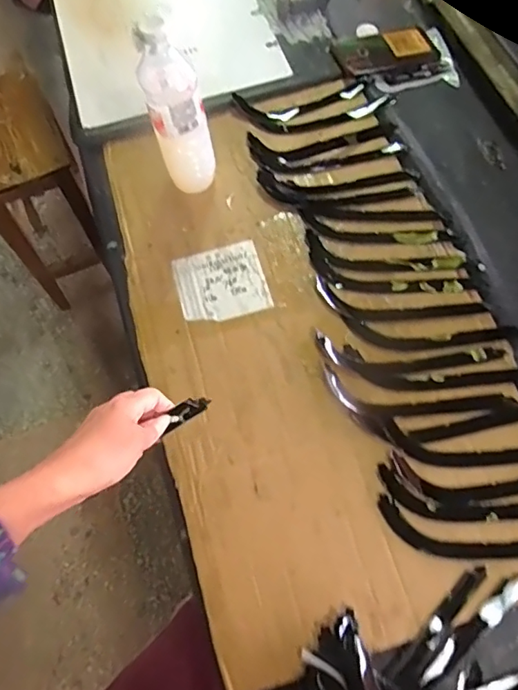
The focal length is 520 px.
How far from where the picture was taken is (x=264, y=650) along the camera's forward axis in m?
0.495

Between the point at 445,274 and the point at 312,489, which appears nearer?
the point at 312,489

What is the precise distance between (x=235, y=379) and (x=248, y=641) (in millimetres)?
270

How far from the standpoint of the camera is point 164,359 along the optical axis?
2.036ft

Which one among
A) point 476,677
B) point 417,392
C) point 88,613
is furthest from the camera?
point 88,613

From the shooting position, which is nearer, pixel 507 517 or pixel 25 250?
pixel 507 517

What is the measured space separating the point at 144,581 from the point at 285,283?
0.980m

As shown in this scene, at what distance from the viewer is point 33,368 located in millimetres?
1572

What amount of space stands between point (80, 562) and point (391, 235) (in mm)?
1132

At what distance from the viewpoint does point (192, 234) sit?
693mm

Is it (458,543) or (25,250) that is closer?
(458,543)

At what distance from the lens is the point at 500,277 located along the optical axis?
64.2 cm

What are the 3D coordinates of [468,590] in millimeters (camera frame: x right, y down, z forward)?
(206, 242, 506)

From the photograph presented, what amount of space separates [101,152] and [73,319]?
924mm

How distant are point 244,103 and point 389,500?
59.4 centimetres

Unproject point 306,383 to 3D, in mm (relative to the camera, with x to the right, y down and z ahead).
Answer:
(55, 44, 597)

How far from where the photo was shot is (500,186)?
2.342ft

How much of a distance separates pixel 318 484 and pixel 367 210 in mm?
368

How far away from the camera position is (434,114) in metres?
0.766

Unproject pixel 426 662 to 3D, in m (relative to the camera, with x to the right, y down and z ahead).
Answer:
(0.158, 0.300, 0.486)

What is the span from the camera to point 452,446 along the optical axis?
0.564 metres

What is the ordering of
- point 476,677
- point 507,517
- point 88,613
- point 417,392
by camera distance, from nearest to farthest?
point 476,677 → point 507,517 → point 417,392 → point 88,613

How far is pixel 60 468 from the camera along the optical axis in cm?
36.9
